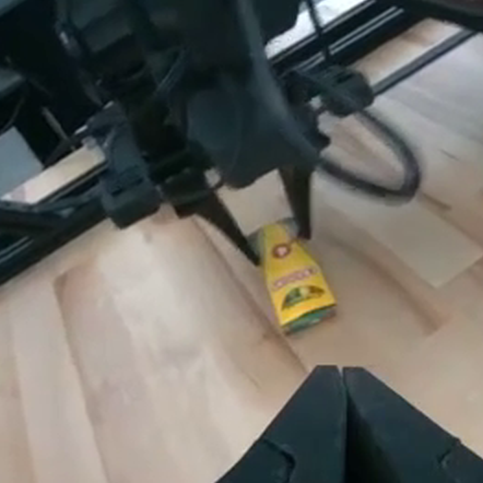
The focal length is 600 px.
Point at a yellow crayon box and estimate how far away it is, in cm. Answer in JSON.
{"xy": [303, 301], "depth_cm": 37.9}
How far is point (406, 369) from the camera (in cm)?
33.8
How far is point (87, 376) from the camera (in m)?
0.432
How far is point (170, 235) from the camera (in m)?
0.520
